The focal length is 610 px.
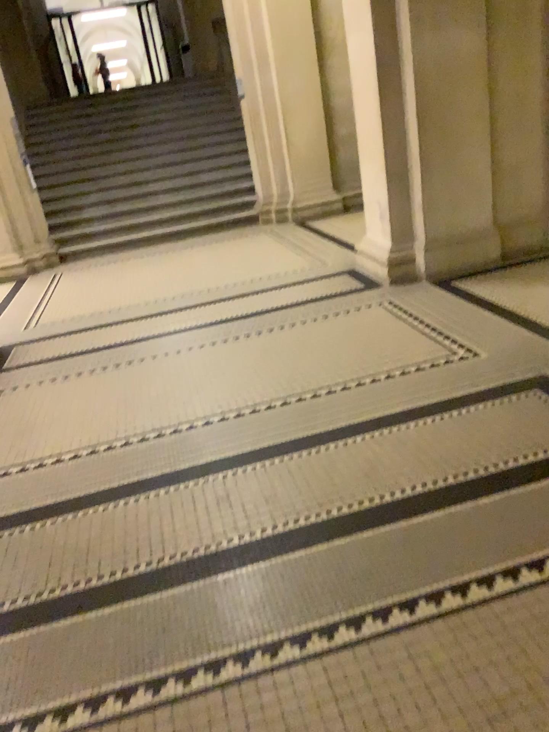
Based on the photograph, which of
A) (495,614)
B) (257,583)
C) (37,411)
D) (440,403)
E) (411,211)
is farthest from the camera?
(411,211)

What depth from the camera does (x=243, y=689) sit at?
1561mm

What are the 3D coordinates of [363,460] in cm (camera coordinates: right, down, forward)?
(37, 42, 249)

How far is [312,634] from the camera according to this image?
1689mm

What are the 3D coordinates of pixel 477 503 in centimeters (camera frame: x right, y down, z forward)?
(71, 50, 211)

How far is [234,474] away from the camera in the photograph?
2.54 m

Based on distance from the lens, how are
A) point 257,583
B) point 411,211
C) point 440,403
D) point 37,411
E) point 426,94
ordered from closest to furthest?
1. point 257,583
2. point 440,403
3. point 37,411
4. point 426,94
5. point 411,211

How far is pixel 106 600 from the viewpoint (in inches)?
76.6

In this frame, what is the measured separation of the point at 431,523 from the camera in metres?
2.05

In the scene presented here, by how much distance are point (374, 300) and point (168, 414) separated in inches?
77.8

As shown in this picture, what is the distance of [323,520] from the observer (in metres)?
2.16

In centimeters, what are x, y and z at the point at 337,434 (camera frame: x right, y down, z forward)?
(29, 34, 272)

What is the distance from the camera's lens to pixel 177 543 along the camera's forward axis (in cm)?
217

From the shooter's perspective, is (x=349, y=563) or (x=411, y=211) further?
(x=411, y=211)

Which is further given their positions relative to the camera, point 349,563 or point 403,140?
point 403,140

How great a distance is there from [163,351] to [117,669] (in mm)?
2663

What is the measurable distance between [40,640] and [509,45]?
451 cm

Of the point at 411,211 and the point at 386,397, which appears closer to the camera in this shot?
the point at 386,397

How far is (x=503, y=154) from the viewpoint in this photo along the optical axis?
14.6 feet

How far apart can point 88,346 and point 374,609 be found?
11.1 feet

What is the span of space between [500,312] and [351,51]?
2.09 metres

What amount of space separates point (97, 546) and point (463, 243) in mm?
3460

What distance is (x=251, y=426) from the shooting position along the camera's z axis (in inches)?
115
